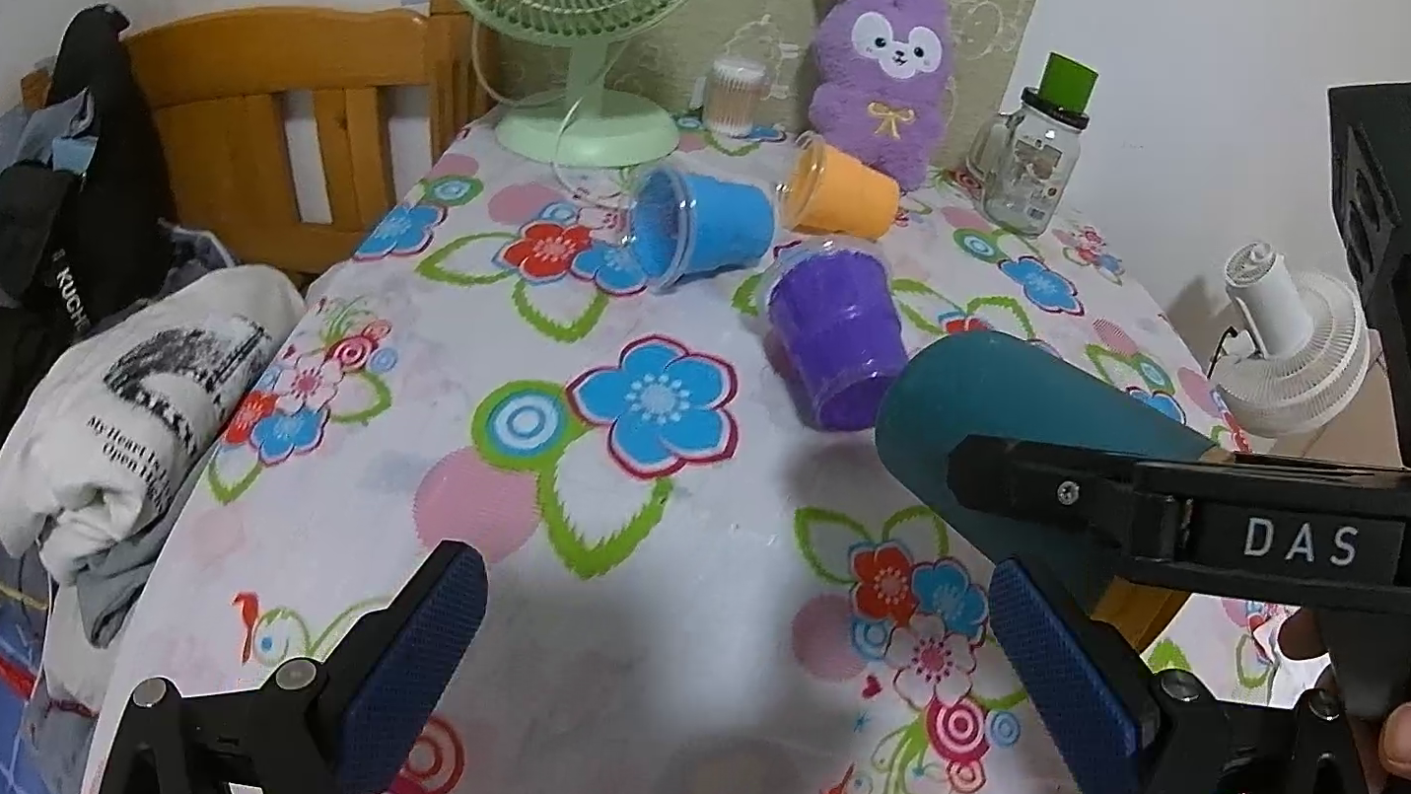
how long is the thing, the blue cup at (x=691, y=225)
9.4 centimeters

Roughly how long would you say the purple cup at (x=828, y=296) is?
9.7 centimeters

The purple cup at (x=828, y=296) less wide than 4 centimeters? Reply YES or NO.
NO

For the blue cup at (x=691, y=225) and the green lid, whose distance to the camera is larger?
the green lid

